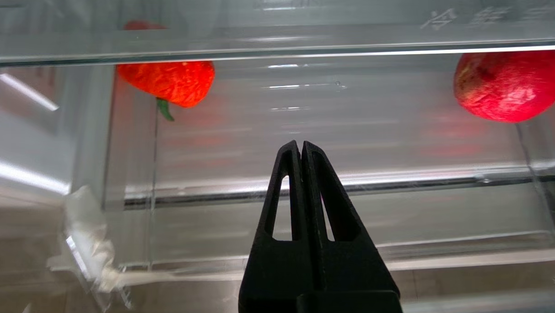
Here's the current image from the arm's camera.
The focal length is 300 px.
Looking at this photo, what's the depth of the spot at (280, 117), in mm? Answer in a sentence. In this image, the depth of the spot at (280, 117) is roughly 287 millimetres.
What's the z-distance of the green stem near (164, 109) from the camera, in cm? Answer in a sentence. The green stem near (164, 109) lies at roughly 27.8 centimetres from the camera.
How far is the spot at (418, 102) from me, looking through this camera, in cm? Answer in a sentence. The z-distance from the camera to the spot at (418, 102) is 29.2 centimetres.
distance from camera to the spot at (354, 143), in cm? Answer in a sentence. From the lens, the spot at (354, 143) is about 28.6 centimetres away.
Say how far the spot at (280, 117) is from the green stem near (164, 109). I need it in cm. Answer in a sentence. The straight-line distance between the spot at (280, 117) and the green stem near (164, 109) is 11.0 centimetres.
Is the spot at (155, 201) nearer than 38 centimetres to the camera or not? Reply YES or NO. YES
